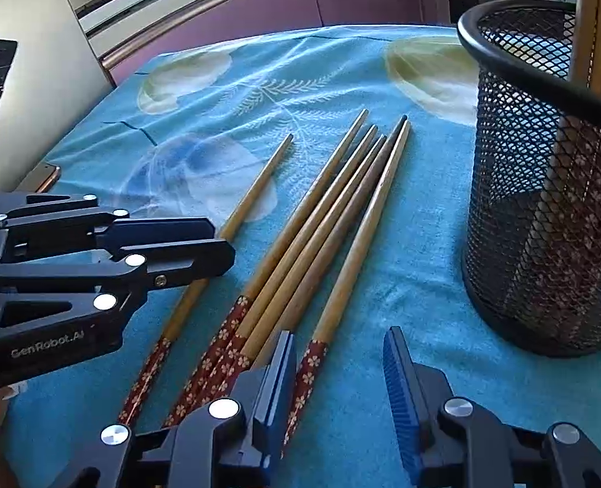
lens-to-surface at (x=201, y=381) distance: 0.13m
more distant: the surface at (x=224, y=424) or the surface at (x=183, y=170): The surface at (x=183, y=170)
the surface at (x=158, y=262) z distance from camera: 0.14m
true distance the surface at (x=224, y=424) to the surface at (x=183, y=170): 0.20m
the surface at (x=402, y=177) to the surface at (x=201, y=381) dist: 0.13m
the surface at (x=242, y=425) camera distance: 0.08m
